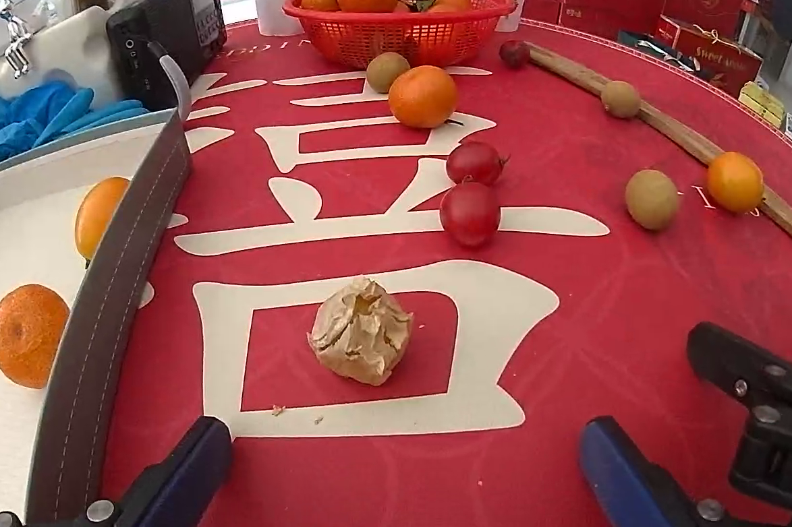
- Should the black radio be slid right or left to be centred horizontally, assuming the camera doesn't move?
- right
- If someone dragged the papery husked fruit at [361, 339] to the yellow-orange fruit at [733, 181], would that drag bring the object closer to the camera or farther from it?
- farther
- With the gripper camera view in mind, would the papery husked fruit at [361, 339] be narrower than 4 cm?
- yes
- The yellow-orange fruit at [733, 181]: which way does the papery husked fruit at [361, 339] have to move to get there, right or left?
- right
